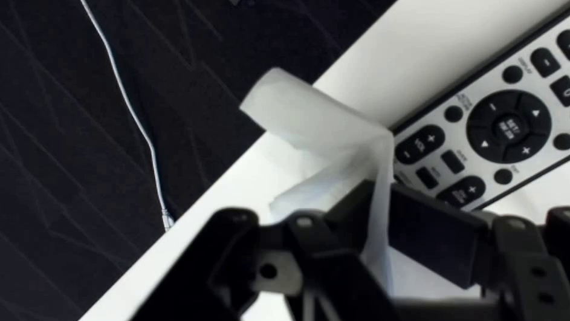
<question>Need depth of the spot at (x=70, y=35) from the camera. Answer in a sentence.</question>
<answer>Measured from the camera, the spot at (x=70, y=35) is 111.5 cm away.</answer>
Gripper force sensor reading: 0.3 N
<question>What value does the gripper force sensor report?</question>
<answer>The gripper force sensor reports 0.3 N.</answer>
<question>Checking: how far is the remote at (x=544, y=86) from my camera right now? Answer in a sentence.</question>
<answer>The distance between the camera and the remote at (x=544, y=86) comes out to 16.5 cm.</answer>
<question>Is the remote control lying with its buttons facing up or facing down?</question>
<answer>Buttons facing up</answer>
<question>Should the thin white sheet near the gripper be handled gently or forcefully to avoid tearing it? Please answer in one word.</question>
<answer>Gently</answer>
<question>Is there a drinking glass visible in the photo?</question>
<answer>No, there is not.</answer>
